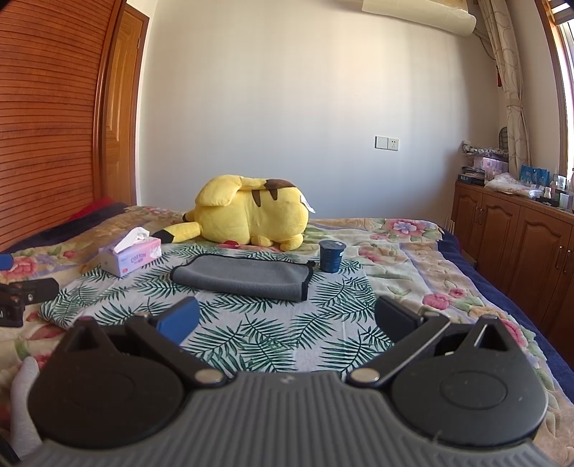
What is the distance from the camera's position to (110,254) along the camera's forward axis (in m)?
0.502

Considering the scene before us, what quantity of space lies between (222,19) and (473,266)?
7.922 ft

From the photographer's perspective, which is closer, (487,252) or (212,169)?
(487,252)

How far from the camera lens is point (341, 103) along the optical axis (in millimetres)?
1593

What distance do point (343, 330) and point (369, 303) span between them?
113 mm

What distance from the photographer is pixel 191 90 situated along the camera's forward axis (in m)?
1.640

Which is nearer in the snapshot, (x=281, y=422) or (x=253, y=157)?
(x=281, y=422)

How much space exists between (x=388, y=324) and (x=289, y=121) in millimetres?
1749

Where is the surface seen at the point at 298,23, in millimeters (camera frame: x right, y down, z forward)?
(64, -1495, 1431)

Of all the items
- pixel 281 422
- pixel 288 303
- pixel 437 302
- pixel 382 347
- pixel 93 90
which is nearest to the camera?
pixel 281 422

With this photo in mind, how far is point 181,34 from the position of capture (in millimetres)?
1498

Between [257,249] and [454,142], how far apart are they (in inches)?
65.20

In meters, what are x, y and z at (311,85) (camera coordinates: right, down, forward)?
(0.147, -1.008, 1.574)

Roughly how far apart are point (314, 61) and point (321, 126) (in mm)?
477

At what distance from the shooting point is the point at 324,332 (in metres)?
0.406

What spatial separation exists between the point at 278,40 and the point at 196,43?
2.080 feet

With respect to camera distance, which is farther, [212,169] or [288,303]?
[212,169]

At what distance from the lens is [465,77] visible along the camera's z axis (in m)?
1.391

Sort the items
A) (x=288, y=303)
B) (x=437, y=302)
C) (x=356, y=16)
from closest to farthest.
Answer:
1. (x=288, y=303)
2. (x=437, y=302)
3. (x=356, y=16)

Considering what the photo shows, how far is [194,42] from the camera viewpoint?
4.979 ft

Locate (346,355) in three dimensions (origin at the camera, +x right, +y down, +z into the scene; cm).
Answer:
(8.3, 17.3, 35.1)

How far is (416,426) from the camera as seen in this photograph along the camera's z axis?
37 millimetres

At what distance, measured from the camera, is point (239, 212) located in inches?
32.06
